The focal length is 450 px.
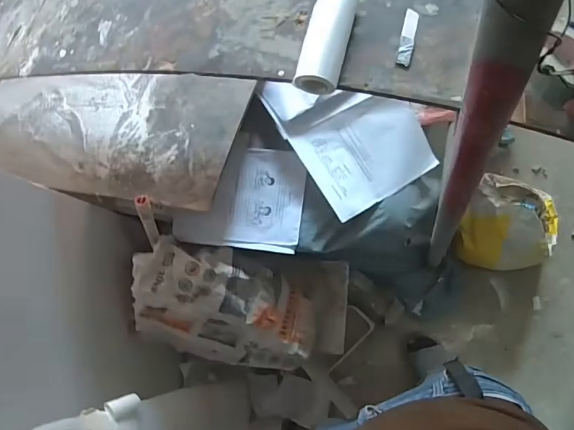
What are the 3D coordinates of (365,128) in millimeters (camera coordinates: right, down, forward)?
(169, -195, 973)

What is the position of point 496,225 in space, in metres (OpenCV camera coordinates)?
(0.523, 0.017, 1.040)

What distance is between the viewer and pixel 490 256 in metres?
1.11

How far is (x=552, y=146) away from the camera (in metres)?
1.23

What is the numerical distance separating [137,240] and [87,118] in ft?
1.15

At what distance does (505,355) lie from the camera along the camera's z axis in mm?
1194

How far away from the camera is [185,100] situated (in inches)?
37.63

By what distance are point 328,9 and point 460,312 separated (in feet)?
3.33

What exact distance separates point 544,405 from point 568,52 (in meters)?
1.12

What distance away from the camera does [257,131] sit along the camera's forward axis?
1.00 metres

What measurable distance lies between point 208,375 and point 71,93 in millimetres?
1036

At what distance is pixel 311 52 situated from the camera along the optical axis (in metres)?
0.56

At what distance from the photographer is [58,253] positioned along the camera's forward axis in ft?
2.79

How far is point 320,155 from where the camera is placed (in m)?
0.94

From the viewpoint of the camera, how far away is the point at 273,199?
974 mm

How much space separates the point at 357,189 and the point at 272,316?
0.34 meters

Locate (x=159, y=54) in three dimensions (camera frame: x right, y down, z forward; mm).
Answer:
(-210, -262, 670)
